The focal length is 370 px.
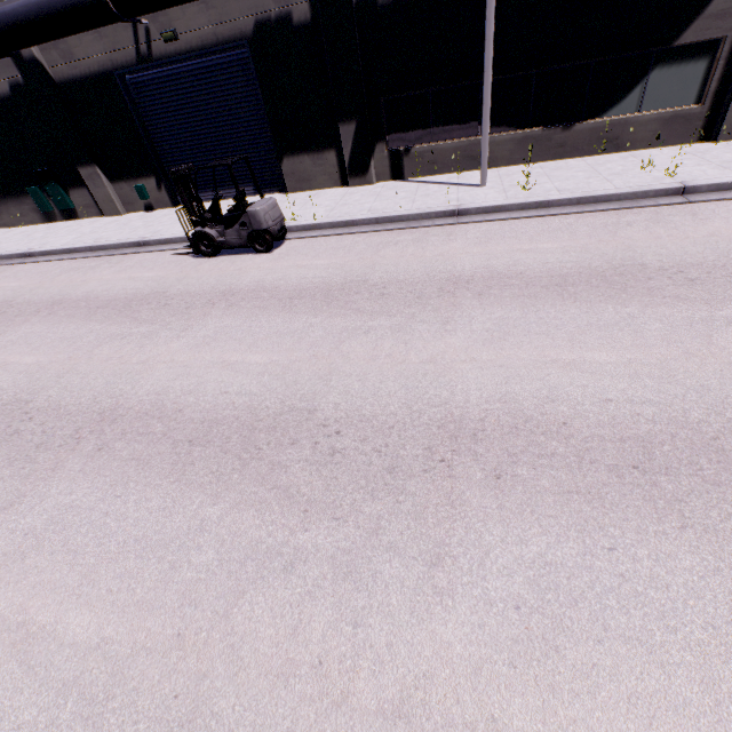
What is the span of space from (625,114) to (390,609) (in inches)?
563

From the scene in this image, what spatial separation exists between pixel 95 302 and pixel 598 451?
10.8 meters

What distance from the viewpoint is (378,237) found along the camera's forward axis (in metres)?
9.55

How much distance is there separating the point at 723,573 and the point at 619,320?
11.6ft

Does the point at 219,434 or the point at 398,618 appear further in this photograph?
the point at 219,434

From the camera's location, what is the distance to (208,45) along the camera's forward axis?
37.8ft

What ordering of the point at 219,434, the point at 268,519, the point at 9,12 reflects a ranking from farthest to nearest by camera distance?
1. the point at 9,12
2. the point at 219,434
3. the point at 268,519

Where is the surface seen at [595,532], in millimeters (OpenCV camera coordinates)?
(1960, 1423, 3129)

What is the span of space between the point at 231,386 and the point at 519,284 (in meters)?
5.21

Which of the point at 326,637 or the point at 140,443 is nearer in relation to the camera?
the point at 326,637

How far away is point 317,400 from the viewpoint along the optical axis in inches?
196

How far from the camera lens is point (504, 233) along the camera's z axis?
844cm

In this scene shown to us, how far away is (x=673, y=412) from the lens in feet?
13.0

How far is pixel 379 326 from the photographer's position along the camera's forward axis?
6191mm

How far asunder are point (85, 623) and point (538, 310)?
6615mm

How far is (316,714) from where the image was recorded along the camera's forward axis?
2498 mm

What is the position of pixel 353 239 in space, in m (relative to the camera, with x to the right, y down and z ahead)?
(-0.32, -3.35, 9.70)

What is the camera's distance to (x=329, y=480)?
394cm

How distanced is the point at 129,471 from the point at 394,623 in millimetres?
3598

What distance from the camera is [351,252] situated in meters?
9.02

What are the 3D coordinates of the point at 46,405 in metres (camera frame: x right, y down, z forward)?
(-5.14, 0.63, 5.89)

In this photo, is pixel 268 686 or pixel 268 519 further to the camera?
pixel 268 519

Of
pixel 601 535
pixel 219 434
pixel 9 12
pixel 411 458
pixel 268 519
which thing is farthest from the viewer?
pixel 9 12
